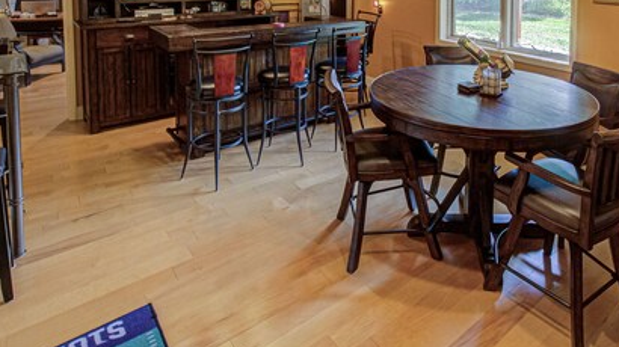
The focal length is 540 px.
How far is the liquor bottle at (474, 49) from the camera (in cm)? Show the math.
Edge pixels: (460, 37), (489, 63)
True size ≈ 22.3 cm
Size in the image = √((489 - 460)² + (63 - 37)²) = 39 px
Distance from the camera = focal length × true size / size in the image = 540 × 22.3 / 39 = 308.8 cm
